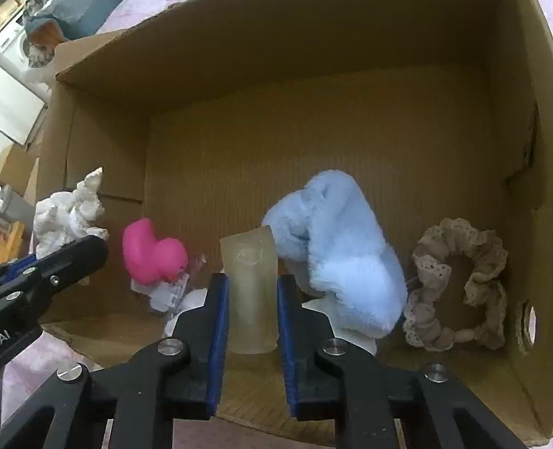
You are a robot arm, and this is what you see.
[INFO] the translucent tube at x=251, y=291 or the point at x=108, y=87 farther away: point at x=108, y=87
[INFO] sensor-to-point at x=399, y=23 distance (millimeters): 138
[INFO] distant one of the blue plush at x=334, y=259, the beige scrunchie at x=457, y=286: beige scrunchie
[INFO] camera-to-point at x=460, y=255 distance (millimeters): 160
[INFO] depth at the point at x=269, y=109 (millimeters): 223
